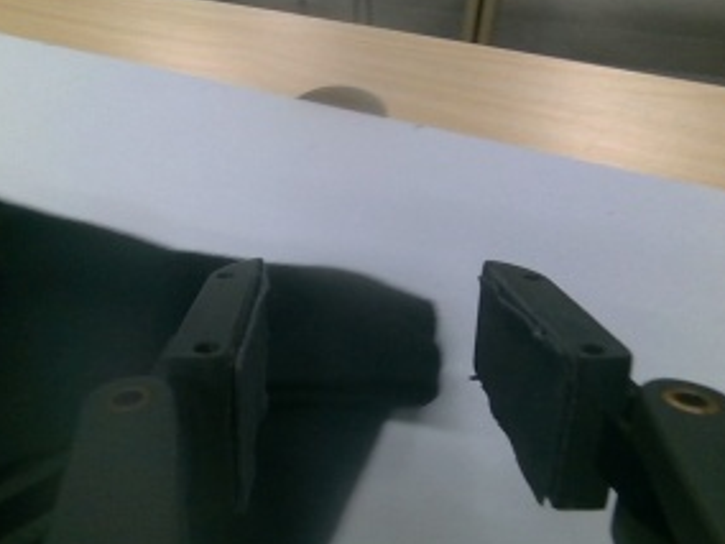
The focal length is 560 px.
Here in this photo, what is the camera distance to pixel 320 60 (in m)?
0.300

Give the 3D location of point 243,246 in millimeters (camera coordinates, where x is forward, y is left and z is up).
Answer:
(191, 42, 9)

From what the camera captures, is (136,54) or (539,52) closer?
(136,54)

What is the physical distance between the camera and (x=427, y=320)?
0.164 meters

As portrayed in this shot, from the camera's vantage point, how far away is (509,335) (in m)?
0.092

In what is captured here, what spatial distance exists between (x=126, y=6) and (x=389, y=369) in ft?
1.027

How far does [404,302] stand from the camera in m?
0.168

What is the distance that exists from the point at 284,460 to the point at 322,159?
0.393ft

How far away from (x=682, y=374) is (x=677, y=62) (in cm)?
155.7

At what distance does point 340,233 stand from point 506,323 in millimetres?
110

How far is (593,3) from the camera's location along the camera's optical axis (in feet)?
5.317

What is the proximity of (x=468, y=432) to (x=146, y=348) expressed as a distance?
0.096 m

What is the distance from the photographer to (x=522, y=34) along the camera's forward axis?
1528mm

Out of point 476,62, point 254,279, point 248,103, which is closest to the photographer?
point 254,279

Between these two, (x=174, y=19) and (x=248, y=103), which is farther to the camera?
(x=174, y=19)

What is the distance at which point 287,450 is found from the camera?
148mm

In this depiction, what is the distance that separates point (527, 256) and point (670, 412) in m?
0.124

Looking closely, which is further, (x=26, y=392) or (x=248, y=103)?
(x=248, y=103)

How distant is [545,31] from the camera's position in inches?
60.55

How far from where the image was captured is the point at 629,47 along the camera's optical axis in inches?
58.47

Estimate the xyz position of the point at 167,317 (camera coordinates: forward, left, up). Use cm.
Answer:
(16.9, 6.1, -1.4)

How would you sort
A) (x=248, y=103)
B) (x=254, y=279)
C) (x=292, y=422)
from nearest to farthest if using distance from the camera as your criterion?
(x=254, y=279)
(x=292, y=422)
(x=248, y=103)

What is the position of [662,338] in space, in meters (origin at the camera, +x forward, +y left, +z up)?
(0.169, -0.088, -0.020)
